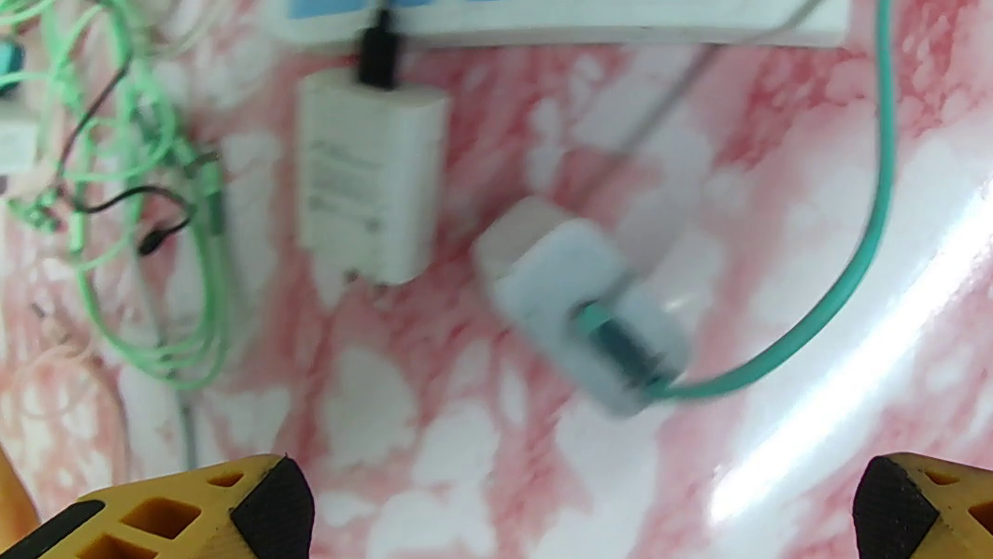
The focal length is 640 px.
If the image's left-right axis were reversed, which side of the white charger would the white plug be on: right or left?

Left.

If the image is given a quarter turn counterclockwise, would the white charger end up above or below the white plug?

Below.

